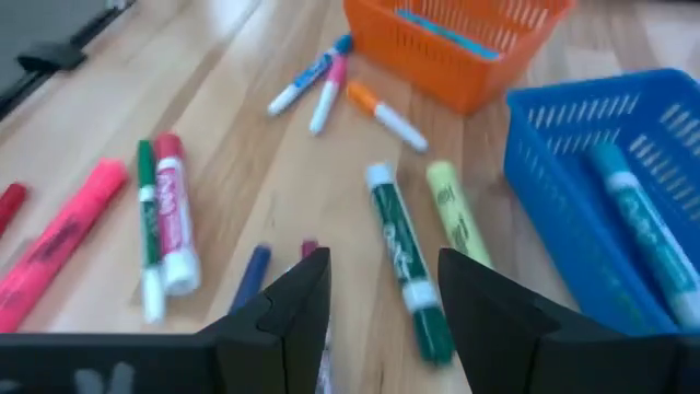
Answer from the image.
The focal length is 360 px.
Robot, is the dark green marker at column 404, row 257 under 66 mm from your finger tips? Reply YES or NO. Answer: NO
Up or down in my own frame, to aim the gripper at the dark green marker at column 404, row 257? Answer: down
